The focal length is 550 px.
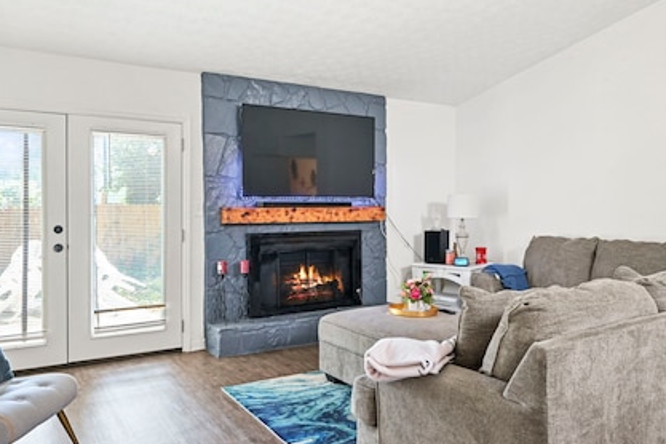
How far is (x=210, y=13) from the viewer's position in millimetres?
3800

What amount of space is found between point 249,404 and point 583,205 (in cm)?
336

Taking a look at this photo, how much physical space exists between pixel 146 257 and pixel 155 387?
45.7 inches

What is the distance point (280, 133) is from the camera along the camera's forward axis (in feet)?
16.7

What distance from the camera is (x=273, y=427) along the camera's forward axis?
10.3 feet

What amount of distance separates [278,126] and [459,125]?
7.52ft

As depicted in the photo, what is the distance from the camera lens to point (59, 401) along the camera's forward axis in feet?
8.65

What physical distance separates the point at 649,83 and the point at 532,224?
1.64 metres

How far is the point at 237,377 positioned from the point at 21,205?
2.03 meters

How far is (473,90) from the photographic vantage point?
5858 mm

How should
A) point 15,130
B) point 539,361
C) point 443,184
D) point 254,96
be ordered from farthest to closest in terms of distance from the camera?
point 443,184, point 254,96, point 15,130, point 539,361

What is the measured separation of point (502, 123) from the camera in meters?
5.70

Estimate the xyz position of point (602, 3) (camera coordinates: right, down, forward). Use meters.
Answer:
(2.14, -1.73, 4.23)

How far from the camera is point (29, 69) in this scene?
13.5ft

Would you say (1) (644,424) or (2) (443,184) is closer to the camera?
(1) (644,424)

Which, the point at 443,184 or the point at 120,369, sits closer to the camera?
the point at 120,369

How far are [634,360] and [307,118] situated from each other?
3.88 meters

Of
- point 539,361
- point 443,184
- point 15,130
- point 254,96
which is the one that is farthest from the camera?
point 443,184

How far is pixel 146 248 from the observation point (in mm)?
4613

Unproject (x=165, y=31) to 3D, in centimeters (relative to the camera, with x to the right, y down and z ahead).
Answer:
(-121, -138, 397)

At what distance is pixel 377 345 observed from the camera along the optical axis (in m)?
2.26

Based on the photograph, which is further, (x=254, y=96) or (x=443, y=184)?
(x=443, y=184)

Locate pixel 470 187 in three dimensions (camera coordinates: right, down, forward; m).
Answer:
(1.54, -0.39, 6.13)
